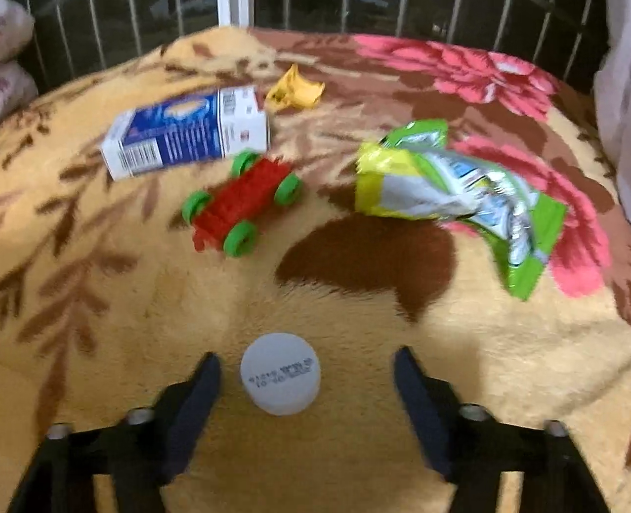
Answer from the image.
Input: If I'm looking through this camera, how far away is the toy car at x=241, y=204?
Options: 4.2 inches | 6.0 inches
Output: 6.0 inches
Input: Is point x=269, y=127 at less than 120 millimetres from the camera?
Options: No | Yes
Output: No
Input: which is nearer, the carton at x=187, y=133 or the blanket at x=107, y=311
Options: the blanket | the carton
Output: the blanket
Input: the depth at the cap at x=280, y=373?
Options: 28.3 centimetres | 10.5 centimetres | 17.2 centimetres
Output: 10.5 centimetres
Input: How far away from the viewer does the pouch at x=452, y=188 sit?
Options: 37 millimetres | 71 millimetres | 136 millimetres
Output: 136 millimetres
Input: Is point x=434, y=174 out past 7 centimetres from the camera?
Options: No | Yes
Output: Yes
